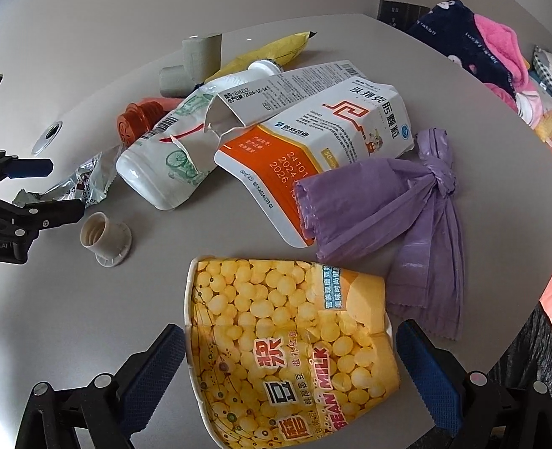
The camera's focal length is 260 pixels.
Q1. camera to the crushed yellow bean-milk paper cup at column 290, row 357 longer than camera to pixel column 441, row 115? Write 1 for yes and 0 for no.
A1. 0

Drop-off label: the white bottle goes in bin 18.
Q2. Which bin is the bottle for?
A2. The bottle goes in bin 18.

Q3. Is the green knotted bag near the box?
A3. The knotted bag near the box is purple, not green.

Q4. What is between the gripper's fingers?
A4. A crushed yellow paper cup

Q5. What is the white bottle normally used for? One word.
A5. Storage

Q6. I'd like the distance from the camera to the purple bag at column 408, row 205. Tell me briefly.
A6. Looks like 12.2 centimetres.

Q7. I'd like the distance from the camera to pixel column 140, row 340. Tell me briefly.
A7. Close to 12.2 centimetres.

